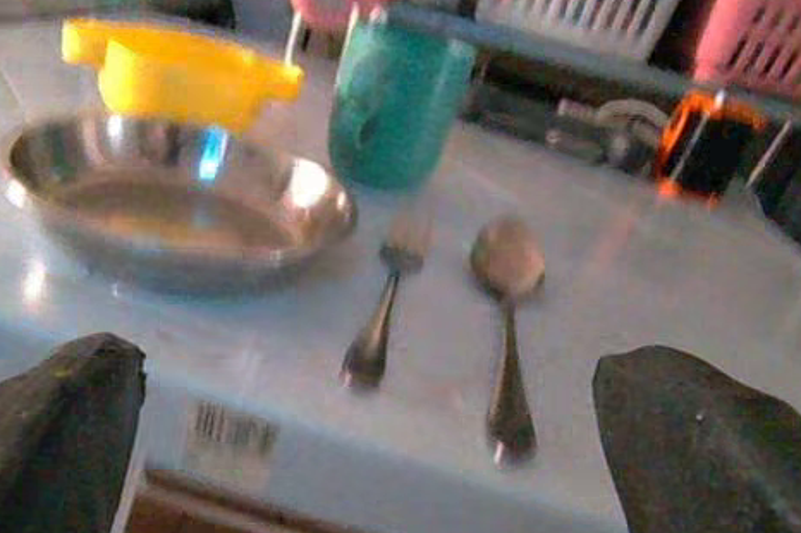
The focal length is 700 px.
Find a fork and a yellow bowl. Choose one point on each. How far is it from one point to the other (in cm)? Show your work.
Fork: pixel (403, 253), depth ≈ 36.4 cm
Yellow bowl: pixel (157, 73), depth ≈ 38.4 cm
Offset across the image ≈ 16.8 cm
Depth offset = 38.4 − 36.4 = 2.0 cm
Total distance = √(offset across the image² + depth offset²) = √(16.8² + 2.0²) = 16.9 cm
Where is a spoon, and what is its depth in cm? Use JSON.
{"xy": [506, 258], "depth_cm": 36.3}
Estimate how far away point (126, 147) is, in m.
0.361
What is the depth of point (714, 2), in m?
0.788
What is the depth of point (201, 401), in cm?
23.5
